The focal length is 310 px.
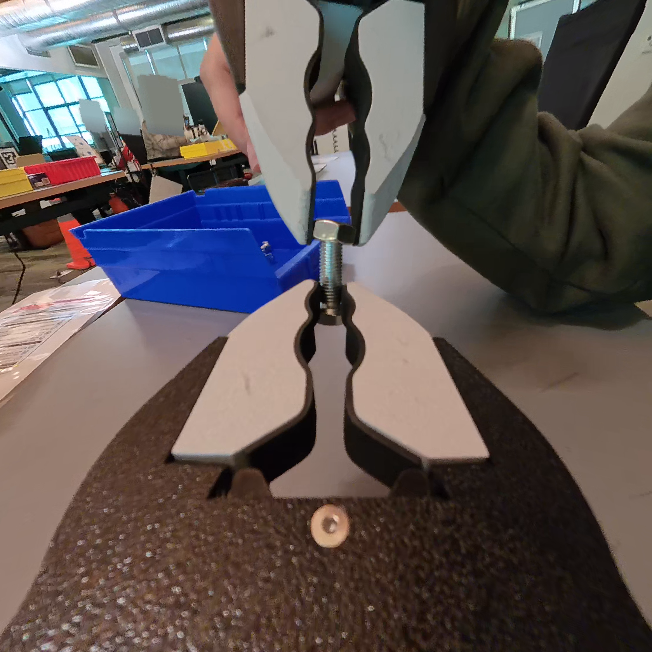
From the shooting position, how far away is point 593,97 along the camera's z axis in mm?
767

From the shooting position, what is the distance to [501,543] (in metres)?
0.048

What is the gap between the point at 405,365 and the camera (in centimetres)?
8.5

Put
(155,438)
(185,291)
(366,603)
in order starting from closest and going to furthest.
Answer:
(366,603), (155,438), (185,291)

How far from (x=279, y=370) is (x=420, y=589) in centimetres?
5.3

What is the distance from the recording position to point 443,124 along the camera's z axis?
0.184 metres

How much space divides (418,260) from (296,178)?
33.2 centimetres

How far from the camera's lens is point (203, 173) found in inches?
30.47

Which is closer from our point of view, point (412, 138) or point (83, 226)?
point (412, 138)

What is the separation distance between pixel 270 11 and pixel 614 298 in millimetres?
295

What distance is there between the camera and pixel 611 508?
151 mm

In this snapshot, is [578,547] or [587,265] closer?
[578,547]

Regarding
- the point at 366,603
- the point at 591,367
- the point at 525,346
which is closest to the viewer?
the point at 366,603

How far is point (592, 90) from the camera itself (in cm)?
76.7

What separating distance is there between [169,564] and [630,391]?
0.879 feet

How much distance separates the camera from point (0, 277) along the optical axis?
3026mm

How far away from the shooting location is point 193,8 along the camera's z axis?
15.666ft

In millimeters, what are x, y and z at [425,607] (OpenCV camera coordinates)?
(13, 37, 43)

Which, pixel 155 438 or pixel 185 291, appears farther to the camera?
pixel 185 291

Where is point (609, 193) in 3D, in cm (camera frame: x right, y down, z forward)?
(19.5, -9.2, 20.7)

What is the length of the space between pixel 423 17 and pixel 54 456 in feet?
1.094

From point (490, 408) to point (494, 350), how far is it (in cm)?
20.3

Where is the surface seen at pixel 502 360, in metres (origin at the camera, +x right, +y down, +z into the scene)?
(0.136, 0.026, 0.240)
